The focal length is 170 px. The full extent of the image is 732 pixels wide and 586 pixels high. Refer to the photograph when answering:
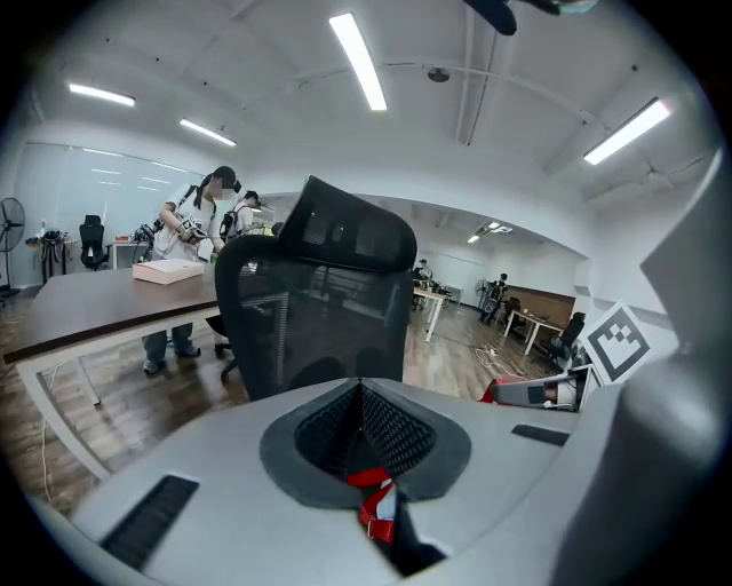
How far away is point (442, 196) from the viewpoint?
2521 millimetres

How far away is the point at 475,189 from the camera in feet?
7.642

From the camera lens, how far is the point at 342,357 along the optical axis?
1.278 ft

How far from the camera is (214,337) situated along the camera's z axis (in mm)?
1426

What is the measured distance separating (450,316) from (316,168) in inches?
202.44

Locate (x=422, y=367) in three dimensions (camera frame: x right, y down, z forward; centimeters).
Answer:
(66.6, 85.4, 181.6)

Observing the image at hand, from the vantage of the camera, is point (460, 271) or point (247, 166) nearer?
point (247, 166)

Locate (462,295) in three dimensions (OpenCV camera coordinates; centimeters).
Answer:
(372.6, 10.8, 600.4)

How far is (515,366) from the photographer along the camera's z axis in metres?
2.152

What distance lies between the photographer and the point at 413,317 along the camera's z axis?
12.670ft

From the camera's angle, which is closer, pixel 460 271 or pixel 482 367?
pixel 482 367

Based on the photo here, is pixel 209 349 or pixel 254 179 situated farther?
pixel 254 179

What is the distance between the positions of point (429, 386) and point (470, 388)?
1.705 feet

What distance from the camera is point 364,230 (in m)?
0.387

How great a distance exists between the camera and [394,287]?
513 millimetres

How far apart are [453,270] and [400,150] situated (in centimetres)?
467.1

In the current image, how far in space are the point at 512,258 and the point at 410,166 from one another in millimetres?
5137

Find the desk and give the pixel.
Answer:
(126,300)
